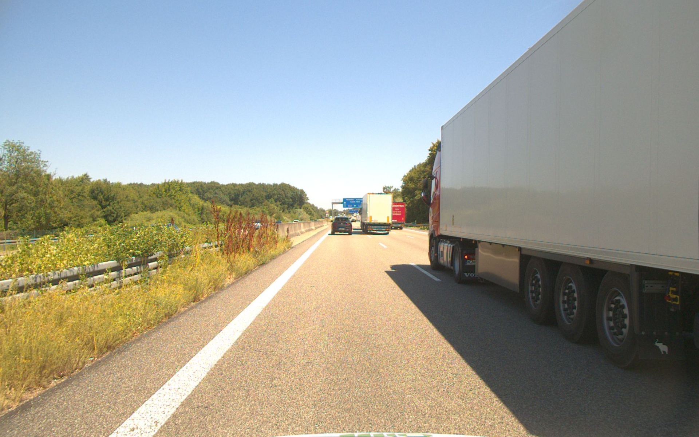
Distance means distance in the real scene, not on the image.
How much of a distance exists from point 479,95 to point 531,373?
7.55m

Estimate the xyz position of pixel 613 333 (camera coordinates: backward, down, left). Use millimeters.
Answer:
(-6551, 1261, -2885)

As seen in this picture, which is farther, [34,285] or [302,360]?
[34,285]

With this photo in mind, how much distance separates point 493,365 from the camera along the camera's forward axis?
6133 mm

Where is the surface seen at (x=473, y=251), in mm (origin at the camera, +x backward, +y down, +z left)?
(-12799, 767, -2581)

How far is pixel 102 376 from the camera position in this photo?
5654 mm

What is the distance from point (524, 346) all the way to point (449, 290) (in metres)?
5.47

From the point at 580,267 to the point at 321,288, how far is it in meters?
6.50

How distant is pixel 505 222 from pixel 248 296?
16.3 ft

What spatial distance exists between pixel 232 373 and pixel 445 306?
5292 mm

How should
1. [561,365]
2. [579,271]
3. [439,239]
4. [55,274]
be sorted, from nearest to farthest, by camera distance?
[561,365] → [579,271] → [55,274] → [439,239]

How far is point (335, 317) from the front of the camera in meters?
8.99

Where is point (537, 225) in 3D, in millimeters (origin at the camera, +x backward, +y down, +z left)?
(-8598, 152, -2668)

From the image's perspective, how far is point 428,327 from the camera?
8217 millimetres

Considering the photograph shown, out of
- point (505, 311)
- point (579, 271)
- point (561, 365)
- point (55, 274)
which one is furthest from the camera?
point (505, 311)

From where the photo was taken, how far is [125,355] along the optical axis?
6.40 meters

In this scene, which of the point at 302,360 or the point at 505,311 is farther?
the point at 505,311

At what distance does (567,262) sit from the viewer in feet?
25.5

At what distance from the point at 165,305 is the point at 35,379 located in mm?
3452

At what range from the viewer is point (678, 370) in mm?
5182

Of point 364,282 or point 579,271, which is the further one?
point 364,282

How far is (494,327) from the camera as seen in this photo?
27.1ft

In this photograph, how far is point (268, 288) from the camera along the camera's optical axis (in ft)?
41.3
